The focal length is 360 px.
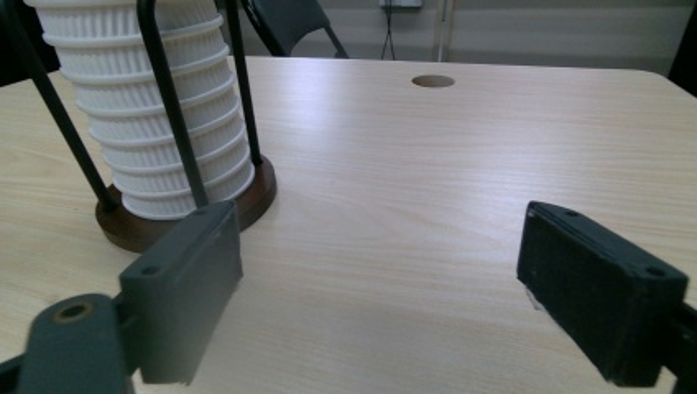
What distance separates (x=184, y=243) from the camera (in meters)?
0.07

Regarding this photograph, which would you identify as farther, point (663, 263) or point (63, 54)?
point (63, 54)

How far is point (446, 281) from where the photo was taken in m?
0.17

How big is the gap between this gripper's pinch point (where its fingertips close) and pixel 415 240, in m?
0.09

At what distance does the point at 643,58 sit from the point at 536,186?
1.57m

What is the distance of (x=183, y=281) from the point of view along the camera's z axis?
0.222 feet

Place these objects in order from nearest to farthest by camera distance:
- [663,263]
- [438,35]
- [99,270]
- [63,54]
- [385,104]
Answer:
1. [663,263]
2. [63,54]
3. [99,270]
4. [385,104]
5. [438,35]

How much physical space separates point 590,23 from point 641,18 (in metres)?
0.16

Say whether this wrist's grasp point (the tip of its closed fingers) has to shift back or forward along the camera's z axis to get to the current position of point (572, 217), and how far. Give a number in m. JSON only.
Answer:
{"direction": "back", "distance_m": 0.028}

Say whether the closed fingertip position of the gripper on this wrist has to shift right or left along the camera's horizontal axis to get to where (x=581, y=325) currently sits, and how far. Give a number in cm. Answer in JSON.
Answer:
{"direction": "right", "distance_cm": 4.1}

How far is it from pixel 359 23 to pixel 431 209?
1.53m

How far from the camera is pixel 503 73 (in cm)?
43.3

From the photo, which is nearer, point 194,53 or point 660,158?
point 194,53

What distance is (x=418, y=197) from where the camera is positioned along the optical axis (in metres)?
0.22

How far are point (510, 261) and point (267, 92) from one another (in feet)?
1.08

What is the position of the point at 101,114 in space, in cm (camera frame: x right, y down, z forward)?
(-11.3, -3.8, 16.2)

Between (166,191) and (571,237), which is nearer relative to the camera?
(571,237)

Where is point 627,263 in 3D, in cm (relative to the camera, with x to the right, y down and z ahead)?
(5.2, 1.2, 6.6)

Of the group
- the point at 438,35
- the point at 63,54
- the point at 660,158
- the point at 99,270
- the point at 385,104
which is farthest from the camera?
the point at 438,35

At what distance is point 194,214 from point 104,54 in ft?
0.35

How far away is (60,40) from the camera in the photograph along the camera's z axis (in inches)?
5.72

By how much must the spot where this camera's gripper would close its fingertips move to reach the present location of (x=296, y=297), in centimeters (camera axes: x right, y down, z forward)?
(-3.2, 4.0, 5.0)

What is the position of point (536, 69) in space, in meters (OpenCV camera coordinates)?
(0.234, -0.157, 0.440)

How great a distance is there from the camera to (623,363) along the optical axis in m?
0.07

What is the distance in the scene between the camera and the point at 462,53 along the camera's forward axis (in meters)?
1.50

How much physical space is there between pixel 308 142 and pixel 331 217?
105 mm

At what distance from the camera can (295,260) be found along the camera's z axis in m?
0.18
